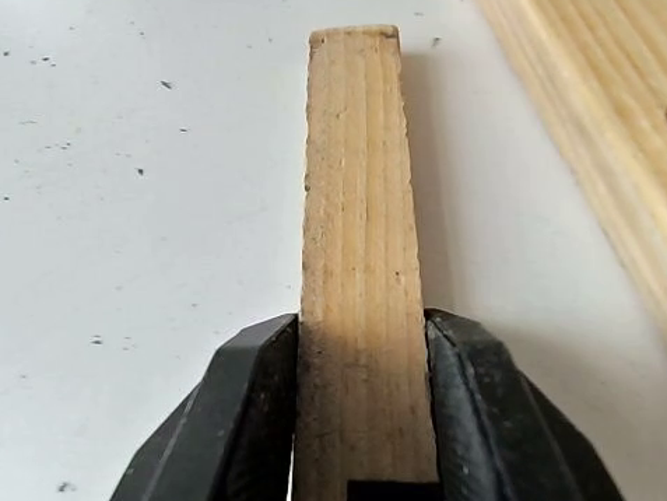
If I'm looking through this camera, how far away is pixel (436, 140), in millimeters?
139 mm, roughly.
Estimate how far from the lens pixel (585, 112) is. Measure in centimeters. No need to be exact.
I'd estimate 12 cm.
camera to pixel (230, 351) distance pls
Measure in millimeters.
Its depth is about 71 mm.
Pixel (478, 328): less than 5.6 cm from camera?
No
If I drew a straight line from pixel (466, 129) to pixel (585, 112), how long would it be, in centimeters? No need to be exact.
Just about 3 cm.
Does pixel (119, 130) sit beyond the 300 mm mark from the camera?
No
